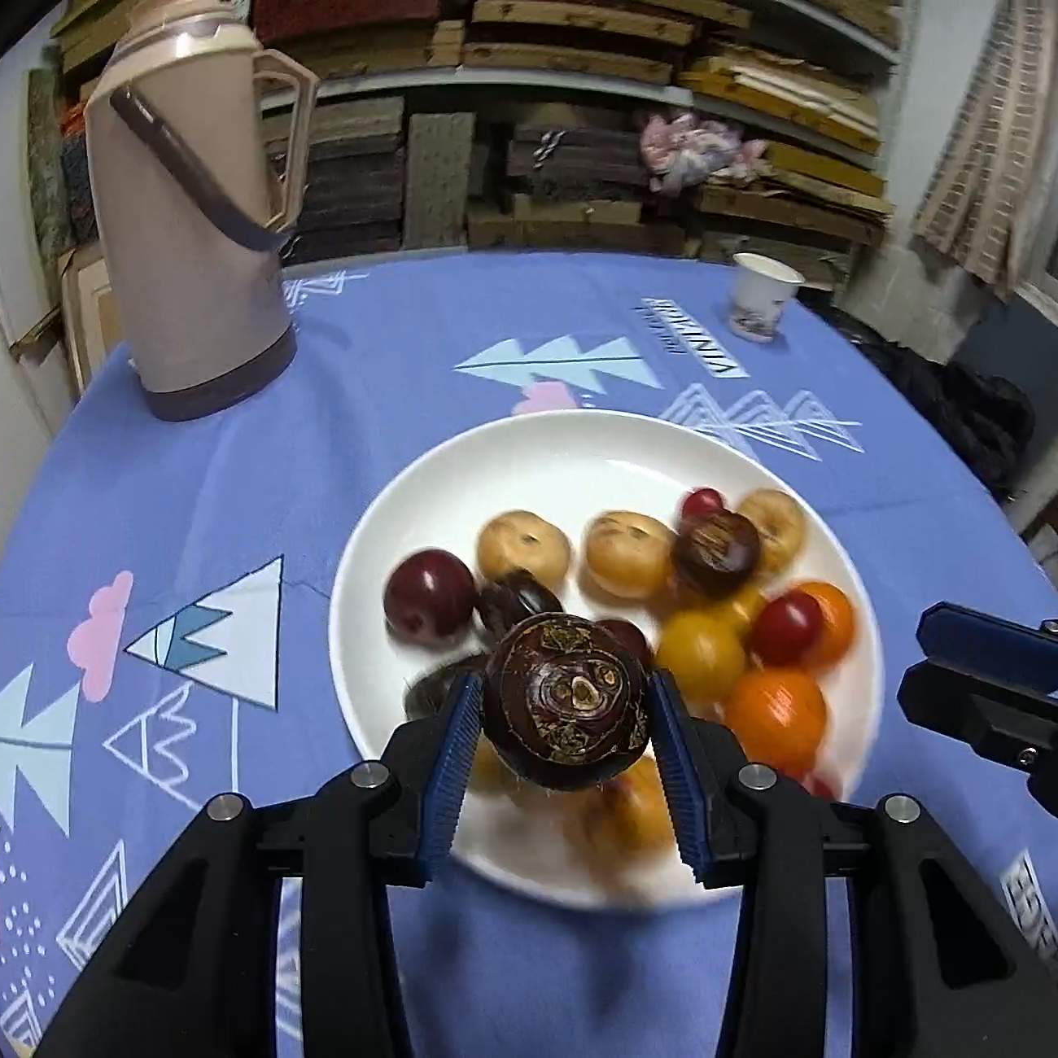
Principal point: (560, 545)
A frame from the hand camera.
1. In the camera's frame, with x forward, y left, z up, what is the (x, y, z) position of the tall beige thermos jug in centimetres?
[25.5, 25.4, 20.8]
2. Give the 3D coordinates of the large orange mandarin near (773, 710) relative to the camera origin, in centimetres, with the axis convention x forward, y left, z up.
[17.3, -7.9, -6.0]
